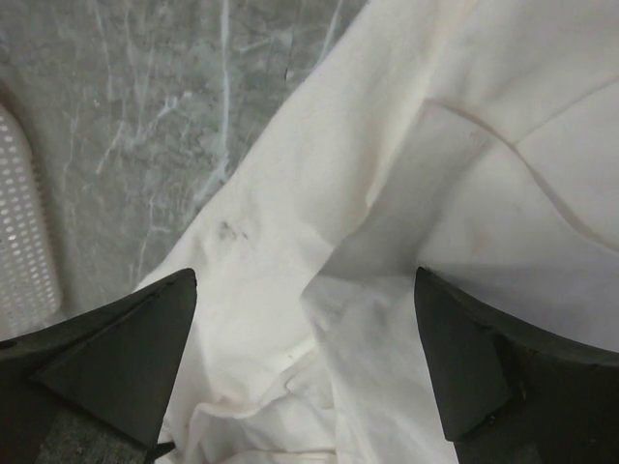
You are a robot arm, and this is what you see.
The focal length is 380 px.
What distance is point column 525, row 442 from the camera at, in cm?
About 7.0 cm from the camera.

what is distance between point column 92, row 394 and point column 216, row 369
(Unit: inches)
About 9.0 in apart.

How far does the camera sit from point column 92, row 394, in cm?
The camera is 8.1 cm from point column 92, row 394.

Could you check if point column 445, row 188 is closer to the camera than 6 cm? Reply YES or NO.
NO

